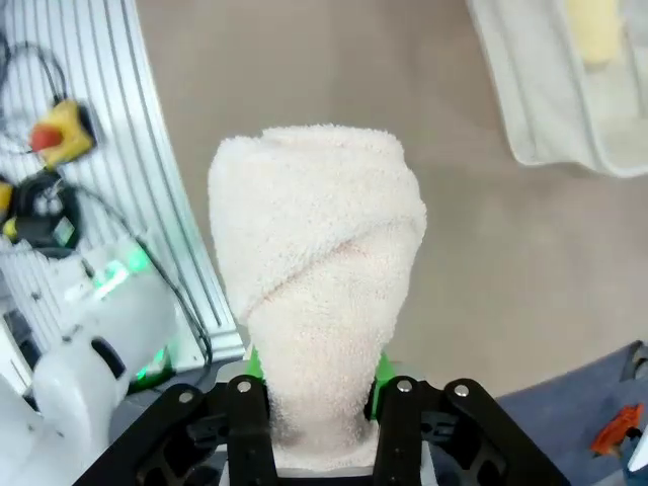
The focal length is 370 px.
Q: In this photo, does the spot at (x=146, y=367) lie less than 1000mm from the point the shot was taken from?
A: Yep.
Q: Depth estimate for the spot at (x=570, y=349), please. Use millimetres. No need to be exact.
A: Approximately 398mm.
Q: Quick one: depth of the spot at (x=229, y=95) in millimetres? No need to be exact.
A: Close to 311mm.
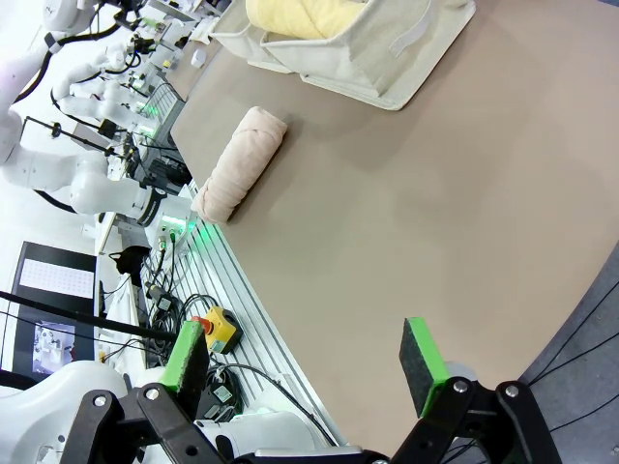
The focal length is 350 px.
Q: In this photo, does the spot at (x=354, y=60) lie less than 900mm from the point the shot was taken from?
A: Yep.
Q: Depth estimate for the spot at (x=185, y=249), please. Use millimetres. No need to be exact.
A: Approximately 1037mm.
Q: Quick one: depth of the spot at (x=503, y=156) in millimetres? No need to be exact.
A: Close to 315mm.
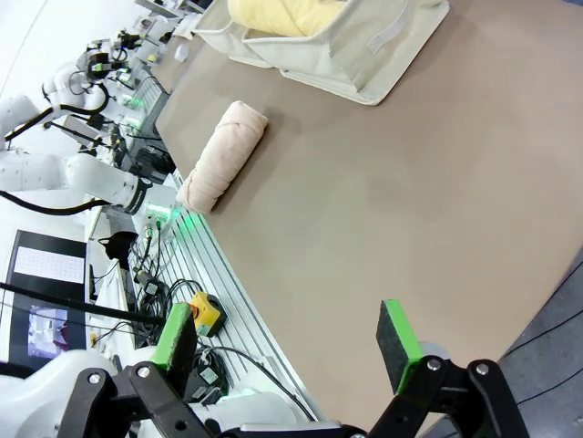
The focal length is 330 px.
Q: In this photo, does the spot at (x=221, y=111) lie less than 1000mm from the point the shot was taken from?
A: Yep.
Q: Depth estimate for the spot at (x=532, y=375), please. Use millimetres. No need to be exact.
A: Approximately 825mm.
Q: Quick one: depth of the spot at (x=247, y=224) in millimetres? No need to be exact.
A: Close to 532mm.
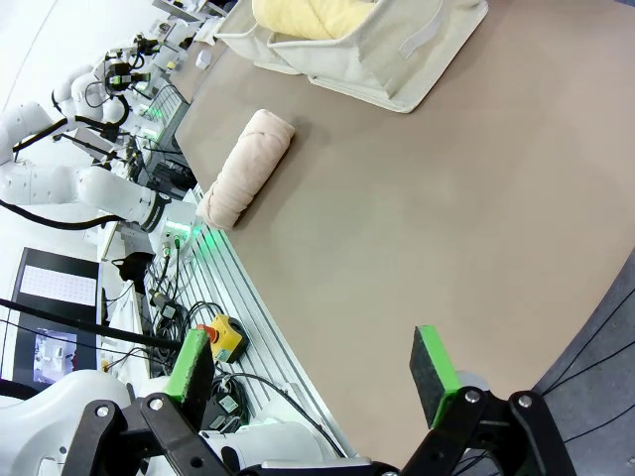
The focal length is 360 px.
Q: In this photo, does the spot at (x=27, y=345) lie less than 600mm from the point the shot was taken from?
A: Nope.
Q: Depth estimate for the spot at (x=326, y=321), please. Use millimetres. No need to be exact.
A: Approximately 419mm.
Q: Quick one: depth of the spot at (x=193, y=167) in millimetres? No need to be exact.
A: Close to 874mm.
